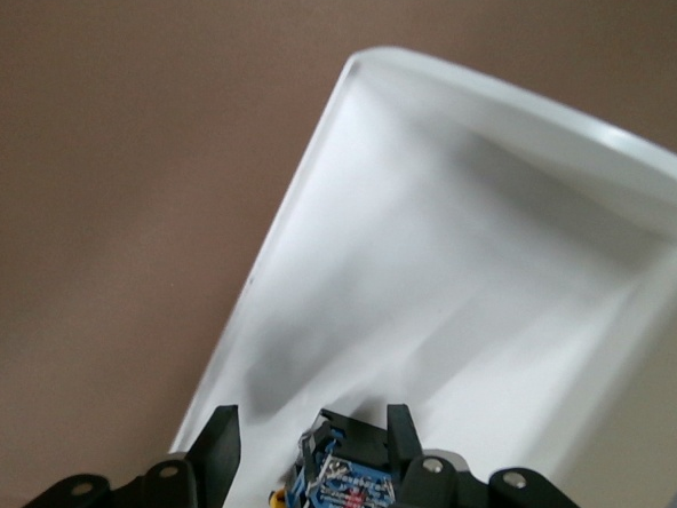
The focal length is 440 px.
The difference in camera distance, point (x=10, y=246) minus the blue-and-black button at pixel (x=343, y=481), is nineteen centimetres.
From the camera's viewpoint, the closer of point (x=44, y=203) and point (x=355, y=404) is point (x=355, y=404).
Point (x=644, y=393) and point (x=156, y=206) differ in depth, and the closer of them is point (x=644, y=393).
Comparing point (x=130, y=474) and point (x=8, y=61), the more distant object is point (x=130, y=474).
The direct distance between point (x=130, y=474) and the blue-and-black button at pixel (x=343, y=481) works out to thirty-four centimetres.
